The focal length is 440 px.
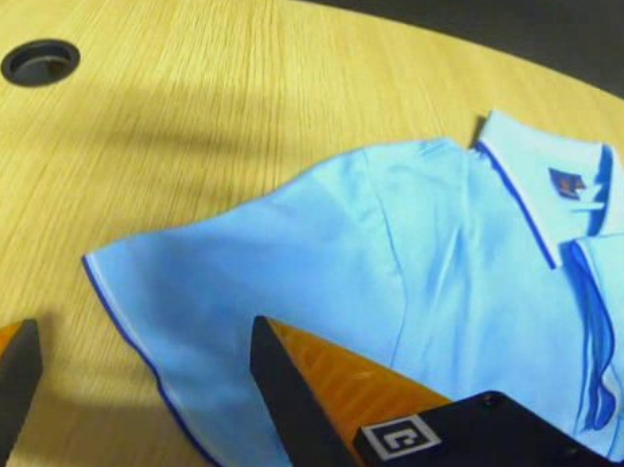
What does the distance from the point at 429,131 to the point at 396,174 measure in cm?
5.6

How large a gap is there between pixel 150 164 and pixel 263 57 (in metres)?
0.121

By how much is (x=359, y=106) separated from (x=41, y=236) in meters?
0.202

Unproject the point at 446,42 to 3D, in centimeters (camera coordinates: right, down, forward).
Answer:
(13.1, -17.3, 33.2)

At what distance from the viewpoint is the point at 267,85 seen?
246mm

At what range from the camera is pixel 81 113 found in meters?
0.196

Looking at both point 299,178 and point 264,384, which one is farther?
point 299,178

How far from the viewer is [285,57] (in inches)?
10.34

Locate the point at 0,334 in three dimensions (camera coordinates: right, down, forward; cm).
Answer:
(-10.1, 4.6, 11.7)

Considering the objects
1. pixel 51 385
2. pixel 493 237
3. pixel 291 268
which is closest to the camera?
pixel 51 385

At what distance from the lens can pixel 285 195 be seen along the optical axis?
21.1cm

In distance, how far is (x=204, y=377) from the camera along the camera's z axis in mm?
159

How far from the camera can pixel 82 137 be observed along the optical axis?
190mm

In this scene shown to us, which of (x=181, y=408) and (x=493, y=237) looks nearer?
(x=181, y=408)

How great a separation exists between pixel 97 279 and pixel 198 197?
2.58 inches

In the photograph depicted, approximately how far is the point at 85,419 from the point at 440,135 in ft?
0.866

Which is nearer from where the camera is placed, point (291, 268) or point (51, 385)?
point (51, 385)

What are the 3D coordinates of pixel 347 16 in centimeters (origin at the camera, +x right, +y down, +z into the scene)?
(4.0, -18.6, 30.2)

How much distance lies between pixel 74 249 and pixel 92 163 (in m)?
0.053

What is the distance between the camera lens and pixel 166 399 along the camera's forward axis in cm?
15.1

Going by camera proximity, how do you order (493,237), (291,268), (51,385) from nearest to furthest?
(51,385)
(291,268)
(493,237)

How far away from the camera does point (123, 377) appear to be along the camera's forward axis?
0.151 m

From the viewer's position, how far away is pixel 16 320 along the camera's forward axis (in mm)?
143
